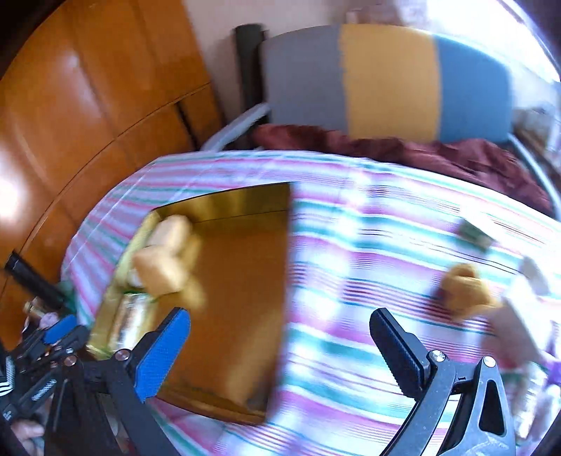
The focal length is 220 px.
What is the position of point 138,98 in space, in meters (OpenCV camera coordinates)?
(-0.677, -0.706, 0.688)

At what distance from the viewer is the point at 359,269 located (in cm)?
24.0

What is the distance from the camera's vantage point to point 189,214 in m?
0.350

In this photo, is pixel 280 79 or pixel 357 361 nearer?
pixel 357 361

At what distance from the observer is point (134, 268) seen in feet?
0.813

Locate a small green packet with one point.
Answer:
(475, 233)

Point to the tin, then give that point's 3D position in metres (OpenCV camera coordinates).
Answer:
(238, 281), at (-0.051, 0.045, 0.266)

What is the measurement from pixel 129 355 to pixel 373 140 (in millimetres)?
485

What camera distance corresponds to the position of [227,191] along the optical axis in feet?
1.019

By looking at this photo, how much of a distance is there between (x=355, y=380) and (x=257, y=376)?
0.096 m

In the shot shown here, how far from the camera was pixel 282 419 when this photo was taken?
0.155 meters

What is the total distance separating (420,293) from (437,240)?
0.088 m

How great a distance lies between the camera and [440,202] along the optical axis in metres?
0.270

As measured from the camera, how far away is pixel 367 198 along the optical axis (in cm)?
31.2

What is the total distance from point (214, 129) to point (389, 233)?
1308 mm

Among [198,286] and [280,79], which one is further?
[280,79]

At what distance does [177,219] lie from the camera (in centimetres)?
32.7

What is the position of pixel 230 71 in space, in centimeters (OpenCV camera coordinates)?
(-30.0, -107.1, 98.5)

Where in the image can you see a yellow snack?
(463, 291)

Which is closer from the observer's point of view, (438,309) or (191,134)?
(438,309)
